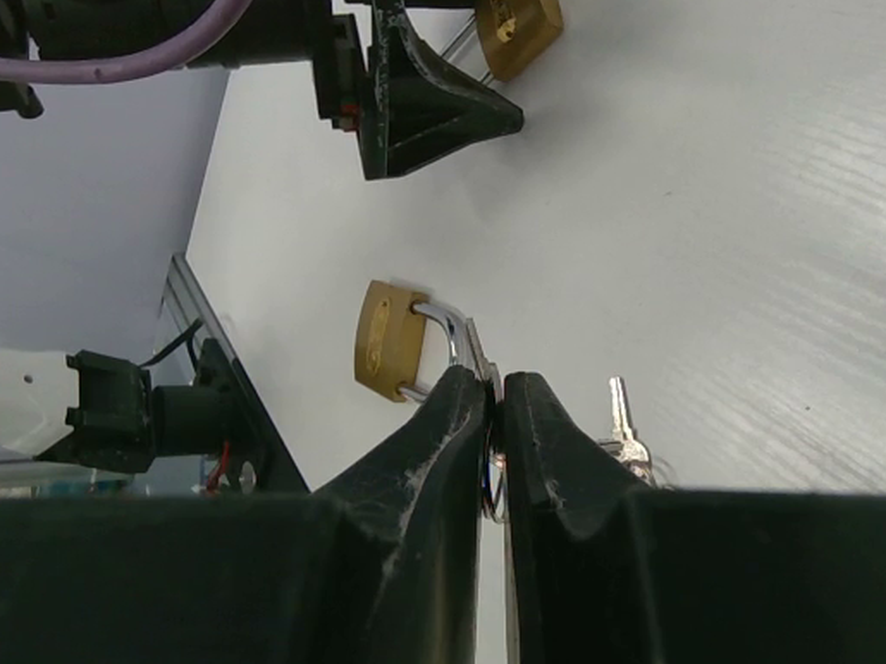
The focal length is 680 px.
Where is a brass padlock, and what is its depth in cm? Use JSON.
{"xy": [391, 327], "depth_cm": 39.9}
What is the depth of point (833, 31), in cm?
23.1
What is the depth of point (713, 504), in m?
0.033
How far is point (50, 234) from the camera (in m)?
0.737
